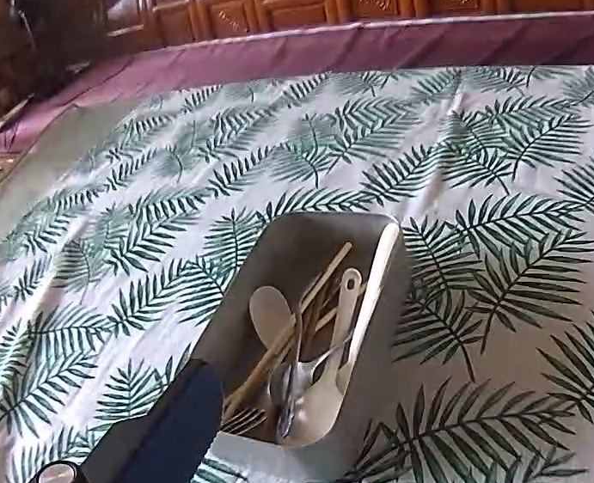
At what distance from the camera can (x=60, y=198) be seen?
76.1cm

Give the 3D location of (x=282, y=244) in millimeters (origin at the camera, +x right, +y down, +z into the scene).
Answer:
(-13, 3, 461)

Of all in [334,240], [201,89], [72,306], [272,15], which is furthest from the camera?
[272,15]

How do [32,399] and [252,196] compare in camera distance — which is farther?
[252,196]

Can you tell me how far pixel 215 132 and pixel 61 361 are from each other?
406 millimetres

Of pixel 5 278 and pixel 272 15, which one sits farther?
pixel 272 15

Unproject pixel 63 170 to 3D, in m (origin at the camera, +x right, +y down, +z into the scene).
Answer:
(-0.408, -0.113, 0.843)

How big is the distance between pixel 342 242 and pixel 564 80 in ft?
1.341

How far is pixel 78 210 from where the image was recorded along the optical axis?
0.701 meters

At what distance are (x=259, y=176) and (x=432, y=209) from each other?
0.226 meters

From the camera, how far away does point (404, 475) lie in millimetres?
307

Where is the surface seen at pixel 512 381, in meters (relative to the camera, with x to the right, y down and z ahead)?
(0.143, 0.097, 0.330)

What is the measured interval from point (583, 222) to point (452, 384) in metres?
0.199

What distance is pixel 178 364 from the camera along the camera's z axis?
43.9cm

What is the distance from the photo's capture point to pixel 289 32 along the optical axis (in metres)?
1.429

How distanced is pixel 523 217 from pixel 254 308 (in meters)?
0.251

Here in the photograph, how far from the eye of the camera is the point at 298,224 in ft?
1.505

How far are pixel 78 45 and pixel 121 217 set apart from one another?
1.581 meters

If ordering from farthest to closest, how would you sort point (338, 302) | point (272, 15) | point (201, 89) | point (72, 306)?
point (272, 15) → point (201, 89) → point (72, 306) → point (338, 302)

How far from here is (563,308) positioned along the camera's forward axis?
359mm

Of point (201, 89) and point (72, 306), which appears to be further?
point (201, 89)

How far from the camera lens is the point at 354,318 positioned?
417 mm

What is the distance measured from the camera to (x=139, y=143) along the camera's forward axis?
81.5cm
